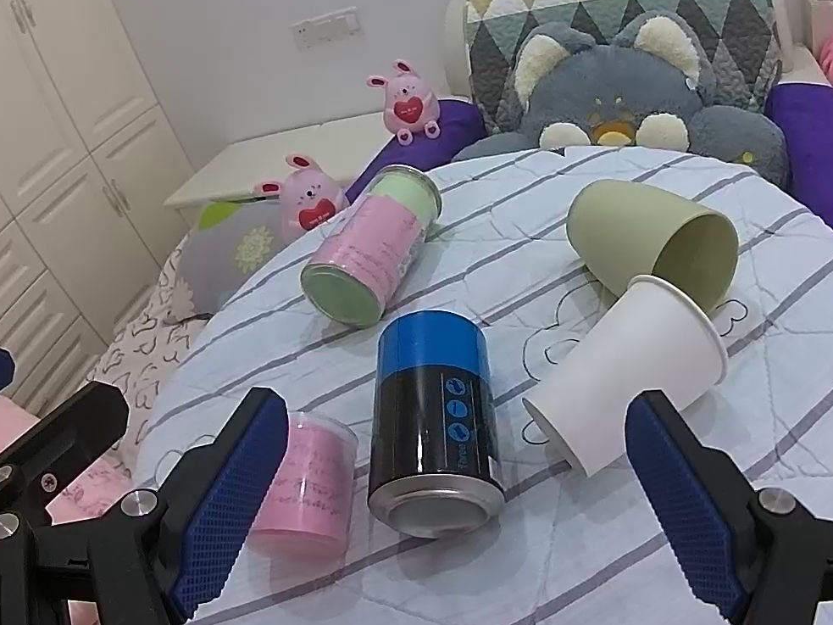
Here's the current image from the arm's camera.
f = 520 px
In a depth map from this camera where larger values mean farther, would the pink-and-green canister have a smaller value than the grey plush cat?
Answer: yes
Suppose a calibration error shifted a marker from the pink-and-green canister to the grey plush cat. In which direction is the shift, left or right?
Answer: right
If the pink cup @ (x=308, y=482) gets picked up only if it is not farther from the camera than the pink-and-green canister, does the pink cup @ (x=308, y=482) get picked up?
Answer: yes
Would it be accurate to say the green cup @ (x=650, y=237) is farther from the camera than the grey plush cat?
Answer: no
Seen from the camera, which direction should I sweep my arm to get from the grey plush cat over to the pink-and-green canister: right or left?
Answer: left
